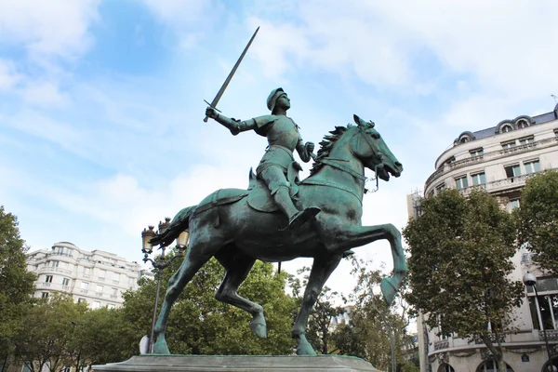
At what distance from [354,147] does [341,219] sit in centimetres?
123

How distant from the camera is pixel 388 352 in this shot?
32.4 m

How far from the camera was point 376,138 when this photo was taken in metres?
6.14

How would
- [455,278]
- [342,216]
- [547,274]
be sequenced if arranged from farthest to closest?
[547,274]
[455,278]
[342,216]

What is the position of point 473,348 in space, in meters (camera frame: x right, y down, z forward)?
(14.46, 12.05, 33.00)

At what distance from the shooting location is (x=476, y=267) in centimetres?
2384

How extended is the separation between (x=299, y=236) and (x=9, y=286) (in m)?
28.0

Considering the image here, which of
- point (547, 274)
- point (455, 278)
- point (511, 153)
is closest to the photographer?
point (455, 278)

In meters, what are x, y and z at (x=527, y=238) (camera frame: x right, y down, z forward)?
(14.04, 2.97, 25.09)

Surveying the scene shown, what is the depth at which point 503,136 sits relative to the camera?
127 feet

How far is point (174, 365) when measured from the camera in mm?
5035

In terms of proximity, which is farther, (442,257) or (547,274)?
(547,274)

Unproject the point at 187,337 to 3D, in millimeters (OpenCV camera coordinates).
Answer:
(-5538, 9136, 26875)

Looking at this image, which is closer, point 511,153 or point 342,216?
point 342,216

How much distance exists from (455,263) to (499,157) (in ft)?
55.1

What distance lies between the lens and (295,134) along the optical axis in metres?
6.63

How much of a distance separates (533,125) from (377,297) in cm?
2120

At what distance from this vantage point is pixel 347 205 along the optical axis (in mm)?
5426

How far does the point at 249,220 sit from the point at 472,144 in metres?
39.1

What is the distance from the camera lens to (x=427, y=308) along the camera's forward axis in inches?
1005

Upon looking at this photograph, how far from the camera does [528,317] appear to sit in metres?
31.2

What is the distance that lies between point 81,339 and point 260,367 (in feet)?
137

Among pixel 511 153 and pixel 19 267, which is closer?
pixel 19 267
